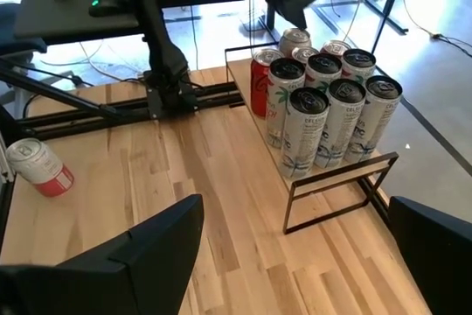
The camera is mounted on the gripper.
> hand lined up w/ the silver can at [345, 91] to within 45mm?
Nope.
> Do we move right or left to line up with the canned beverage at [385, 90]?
Right.
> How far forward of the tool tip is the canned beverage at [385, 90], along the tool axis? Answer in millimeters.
Approximately 326mm.
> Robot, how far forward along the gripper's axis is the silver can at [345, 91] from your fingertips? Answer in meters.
Approximately 0.317m.
